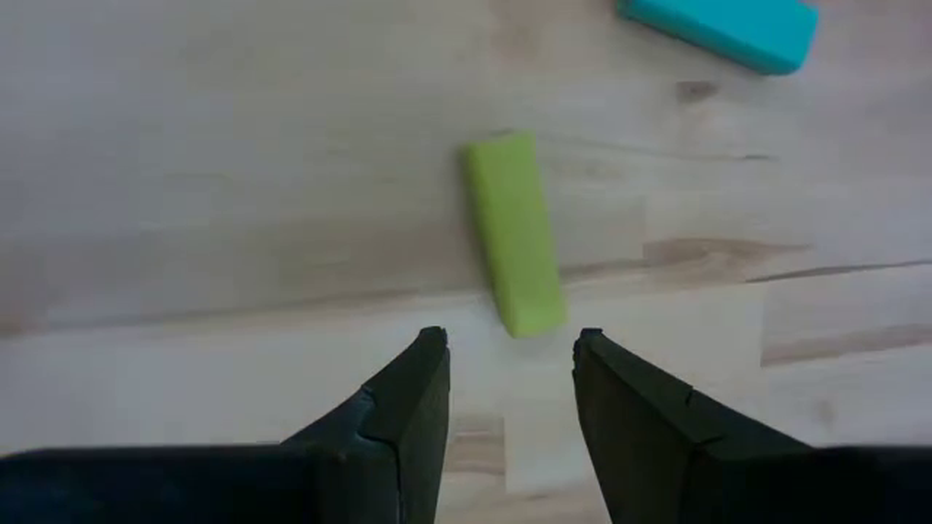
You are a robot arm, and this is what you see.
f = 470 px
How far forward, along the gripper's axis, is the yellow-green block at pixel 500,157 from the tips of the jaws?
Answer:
about 0.074 m
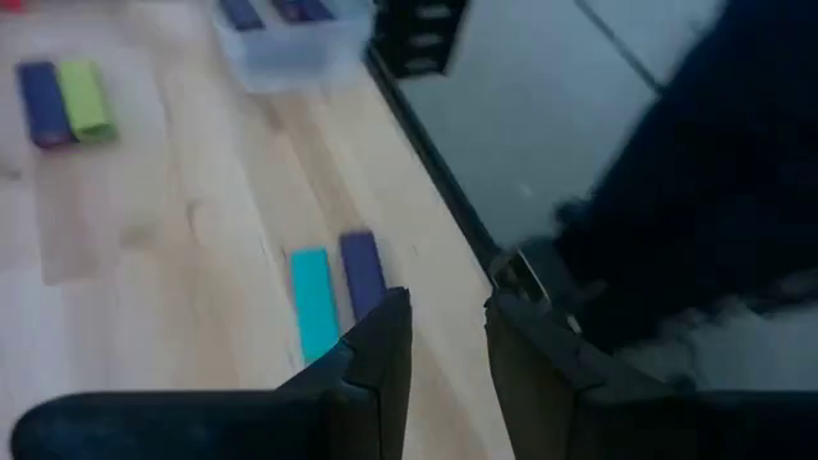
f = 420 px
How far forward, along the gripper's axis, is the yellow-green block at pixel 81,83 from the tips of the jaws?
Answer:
about 0.237 m
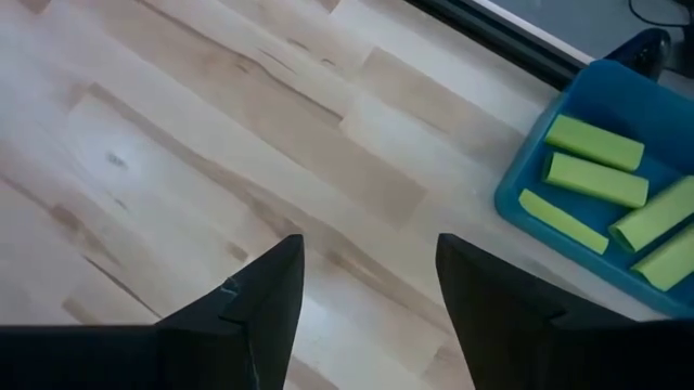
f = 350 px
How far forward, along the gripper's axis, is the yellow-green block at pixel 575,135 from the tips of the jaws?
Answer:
about 0.190 m
